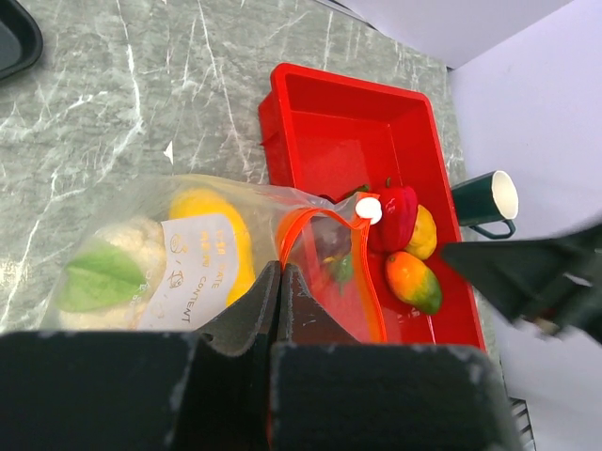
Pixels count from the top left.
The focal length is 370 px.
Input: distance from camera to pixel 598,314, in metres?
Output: 0.249
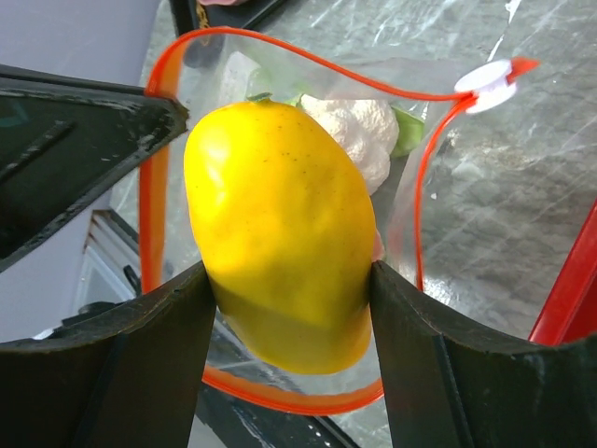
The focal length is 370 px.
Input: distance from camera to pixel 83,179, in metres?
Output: 0.130
